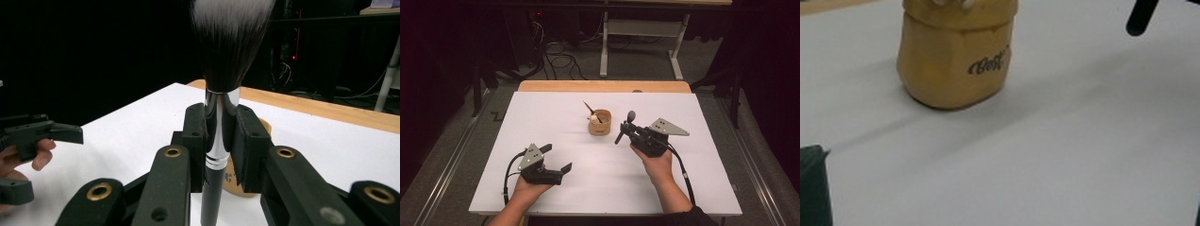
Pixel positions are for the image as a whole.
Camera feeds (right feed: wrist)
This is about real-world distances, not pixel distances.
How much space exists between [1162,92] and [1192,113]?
0.032 meters

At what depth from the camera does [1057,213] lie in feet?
0.654

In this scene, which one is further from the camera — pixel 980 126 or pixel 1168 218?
pixel 980 126

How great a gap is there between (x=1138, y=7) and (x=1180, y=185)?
108mm

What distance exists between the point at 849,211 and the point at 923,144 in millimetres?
65

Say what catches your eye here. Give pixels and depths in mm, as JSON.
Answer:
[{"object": "cup", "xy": [955, 45], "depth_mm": 238}]

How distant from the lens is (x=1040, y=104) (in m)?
0.287

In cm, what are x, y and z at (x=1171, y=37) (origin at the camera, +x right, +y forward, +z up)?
(18.6, 42.7, 8.2)

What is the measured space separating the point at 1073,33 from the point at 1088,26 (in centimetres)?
3.3

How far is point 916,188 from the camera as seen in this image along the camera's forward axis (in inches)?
7.91

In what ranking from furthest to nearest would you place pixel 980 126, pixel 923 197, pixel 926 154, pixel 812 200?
pixel 980 126
pixel 926 154
pixel 923 197
pixel 812 200

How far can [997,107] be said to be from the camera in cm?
27.7

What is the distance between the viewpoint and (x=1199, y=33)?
1.458ft

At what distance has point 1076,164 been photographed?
0.234 metres

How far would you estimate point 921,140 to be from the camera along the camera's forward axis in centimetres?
23.6

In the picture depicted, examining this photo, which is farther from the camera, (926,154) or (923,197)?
(926,154)

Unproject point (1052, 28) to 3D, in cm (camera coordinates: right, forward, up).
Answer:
(5.6, 41.5, 9.0)

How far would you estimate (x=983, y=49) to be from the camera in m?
0.250
